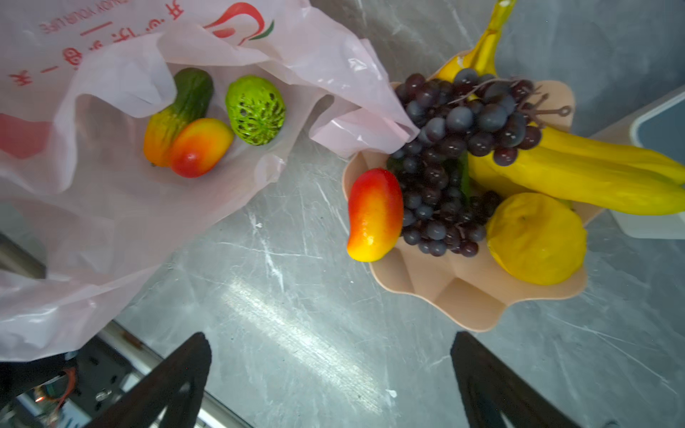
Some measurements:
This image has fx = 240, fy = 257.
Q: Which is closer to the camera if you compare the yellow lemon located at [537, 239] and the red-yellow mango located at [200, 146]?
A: The yellow lemon
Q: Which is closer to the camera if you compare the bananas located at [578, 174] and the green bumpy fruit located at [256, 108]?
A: The bananas
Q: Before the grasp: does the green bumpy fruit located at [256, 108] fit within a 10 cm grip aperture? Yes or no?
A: Yes
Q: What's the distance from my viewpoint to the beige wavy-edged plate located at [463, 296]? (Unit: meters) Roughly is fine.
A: 0.24 m
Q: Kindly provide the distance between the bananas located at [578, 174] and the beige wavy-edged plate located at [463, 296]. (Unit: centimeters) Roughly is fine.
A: 14 cm
